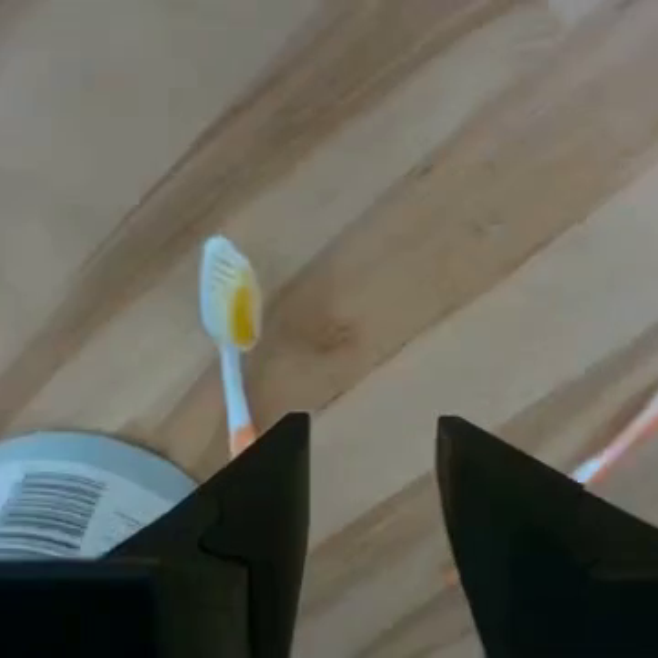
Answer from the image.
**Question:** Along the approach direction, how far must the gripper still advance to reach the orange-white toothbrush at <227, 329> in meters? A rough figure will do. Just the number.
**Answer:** 0.07

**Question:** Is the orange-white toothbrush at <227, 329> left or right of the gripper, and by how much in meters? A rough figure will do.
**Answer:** left: 0.04

